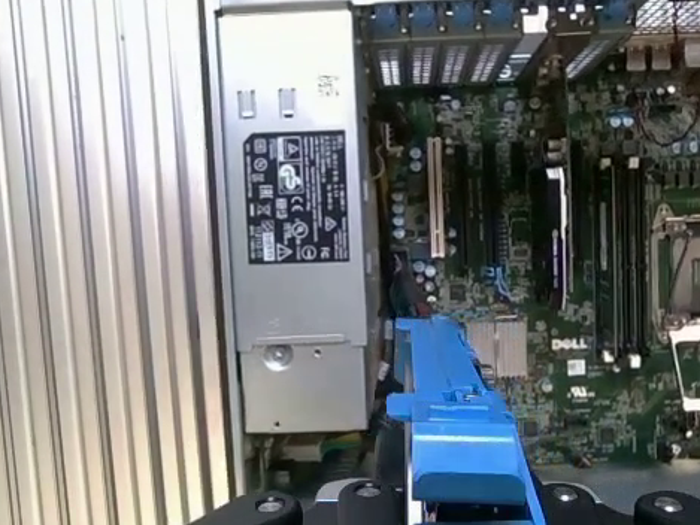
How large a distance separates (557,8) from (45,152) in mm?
402

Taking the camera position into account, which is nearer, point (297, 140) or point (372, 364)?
point (297, 140)

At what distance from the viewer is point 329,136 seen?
11.65 inches

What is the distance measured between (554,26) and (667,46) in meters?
0.137

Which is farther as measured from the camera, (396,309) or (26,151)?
(26,151)

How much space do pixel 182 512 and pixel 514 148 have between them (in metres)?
0.395

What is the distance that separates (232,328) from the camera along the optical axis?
0.300 metres

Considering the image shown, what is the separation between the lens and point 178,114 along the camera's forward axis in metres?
0.482

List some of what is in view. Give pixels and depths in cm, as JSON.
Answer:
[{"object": "motherboard", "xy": [594, 297], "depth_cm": 42.8}, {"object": "power supply", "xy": [296, 211], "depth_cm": 29.9}]

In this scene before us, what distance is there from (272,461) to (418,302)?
0.425 feet

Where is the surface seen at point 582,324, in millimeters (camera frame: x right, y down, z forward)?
(175, 46, 430)

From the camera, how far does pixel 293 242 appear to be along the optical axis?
0.300 meters

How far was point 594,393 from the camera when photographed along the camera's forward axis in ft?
1.412

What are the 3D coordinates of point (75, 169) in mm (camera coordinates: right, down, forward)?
(-220, -75, 493)

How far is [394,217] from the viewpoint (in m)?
0.440

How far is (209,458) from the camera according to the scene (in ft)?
1.615

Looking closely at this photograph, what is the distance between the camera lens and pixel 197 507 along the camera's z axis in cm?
49.5

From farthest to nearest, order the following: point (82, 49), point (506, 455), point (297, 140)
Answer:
point (82, 49) > point (297, 140) > point (506, 455)
